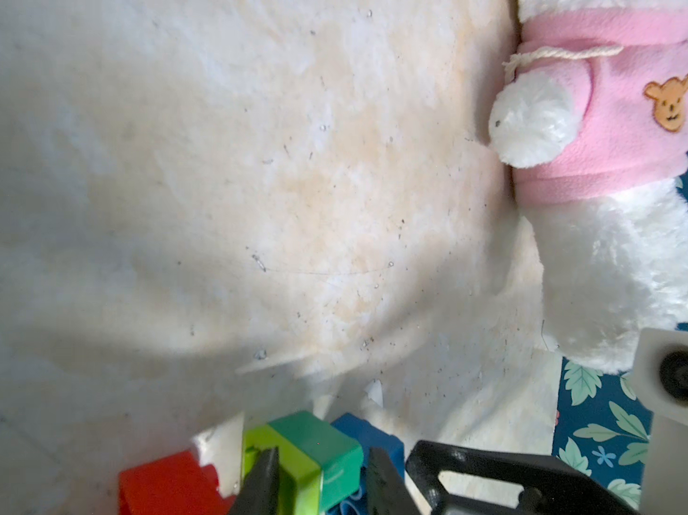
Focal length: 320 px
If the photo is flipped horizontally, on which side of the lime-green brick at column 306, row 483 would the red brick at column 164, row 499 appear: right or left?
right

To switch this shot from landscape to portrait, suppose you rotate it a quarter turn to the left, counterclockwise. Would the dark-green brick at column 321, row 444 then sit below or above the red brick at column 164, row 499?
above

